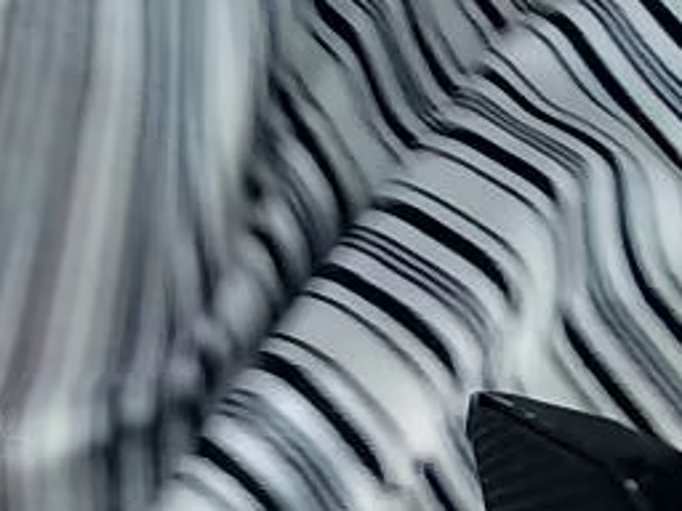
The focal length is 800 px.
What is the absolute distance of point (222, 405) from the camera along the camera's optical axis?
13.9 centimetres

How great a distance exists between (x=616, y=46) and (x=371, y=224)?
2.52 inches

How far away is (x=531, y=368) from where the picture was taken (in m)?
0.147

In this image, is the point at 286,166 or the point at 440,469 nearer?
the point at 440,469

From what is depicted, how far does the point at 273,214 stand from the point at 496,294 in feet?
0.165

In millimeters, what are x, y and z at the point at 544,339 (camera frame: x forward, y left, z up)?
(149, -36, -15)

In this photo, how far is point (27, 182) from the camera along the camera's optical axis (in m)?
0.180

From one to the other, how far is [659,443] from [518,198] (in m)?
0.086

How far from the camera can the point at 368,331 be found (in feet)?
0.460

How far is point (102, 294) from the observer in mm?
162

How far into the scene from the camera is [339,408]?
0.437ft

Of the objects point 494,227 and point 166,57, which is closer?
point 494,227

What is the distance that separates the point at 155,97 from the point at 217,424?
0.089 metres

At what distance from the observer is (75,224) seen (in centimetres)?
17.3

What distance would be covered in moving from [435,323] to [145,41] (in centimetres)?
10.8

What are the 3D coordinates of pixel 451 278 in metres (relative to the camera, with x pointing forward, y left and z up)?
(0.146, -0.019, -0.004)

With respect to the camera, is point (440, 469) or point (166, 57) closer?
point (440, 469)

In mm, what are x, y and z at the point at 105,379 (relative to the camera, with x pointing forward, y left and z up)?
(150, 45, -24)

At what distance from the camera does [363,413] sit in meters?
0.133

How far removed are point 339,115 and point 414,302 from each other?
0.059 m

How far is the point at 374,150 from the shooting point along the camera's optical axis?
0.589 ft
